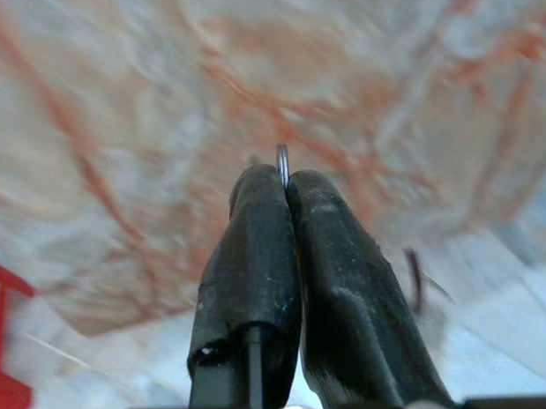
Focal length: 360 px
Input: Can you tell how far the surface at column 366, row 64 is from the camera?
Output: The camera is 392 mm from the surface at column 366, row 64.
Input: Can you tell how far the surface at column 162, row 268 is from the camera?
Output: The camera is 525 mm from the surface at column 162, row 268.
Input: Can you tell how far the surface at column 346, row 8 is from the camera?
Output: The camera is 345 mm from the surface at column 346, row 8.
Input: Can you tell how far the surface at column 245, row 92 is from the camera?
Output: The camera is 375 mm from the surface at column 245, row 92.
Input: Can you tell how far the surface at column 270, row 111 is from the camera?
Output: The camera is 398 mm from the surface at column 270, row 111.
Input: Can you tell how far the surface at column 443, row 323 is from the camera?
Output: The camera is 868 mm from the surface at column 443, row 323.
